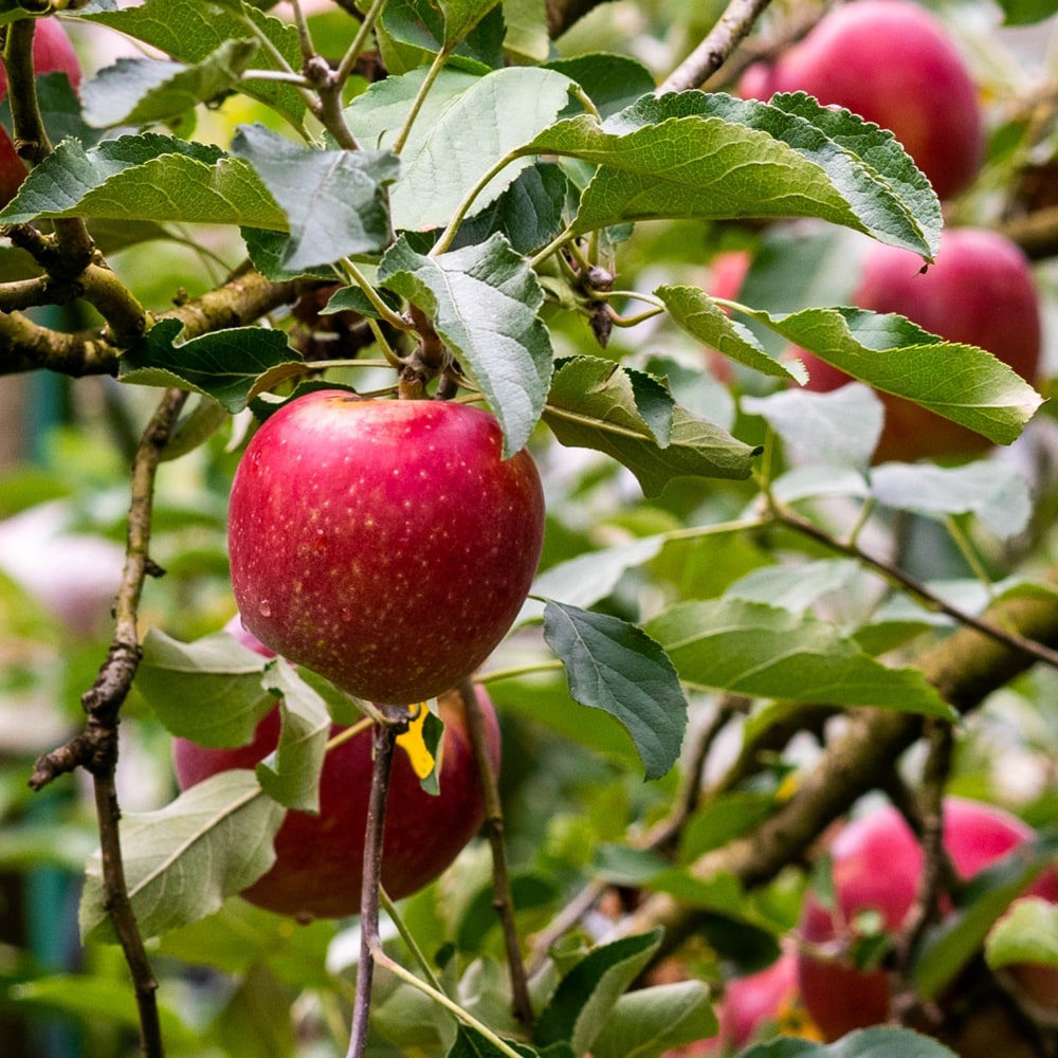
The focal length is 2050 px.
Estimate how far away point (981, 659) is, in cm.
80.0
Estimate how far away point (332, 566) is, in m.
0.44
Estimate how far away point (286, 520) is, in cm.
44.8
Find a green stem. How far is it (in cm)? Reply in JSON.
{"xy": [469, 203], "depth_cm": 45.1}
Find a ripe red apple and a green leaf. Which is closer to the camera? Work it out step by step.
Ripe red apple: pixel (342, 815), depth ≈ 58.7 cm
Green leaf: pixel (748, 167), depth ≈ 42.1 cm
Depths: 42.1 < 58.7
Answer: green leaf
